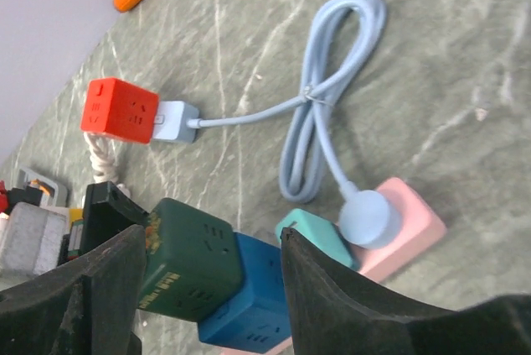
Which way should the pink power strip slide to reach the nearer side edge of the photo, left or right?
right
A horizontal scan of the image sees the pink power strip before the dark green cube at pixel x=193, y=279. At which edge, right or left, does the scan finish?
left
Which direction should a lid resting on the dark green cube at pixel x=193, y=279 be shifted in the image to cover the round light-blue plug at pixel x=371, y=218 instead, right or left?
right
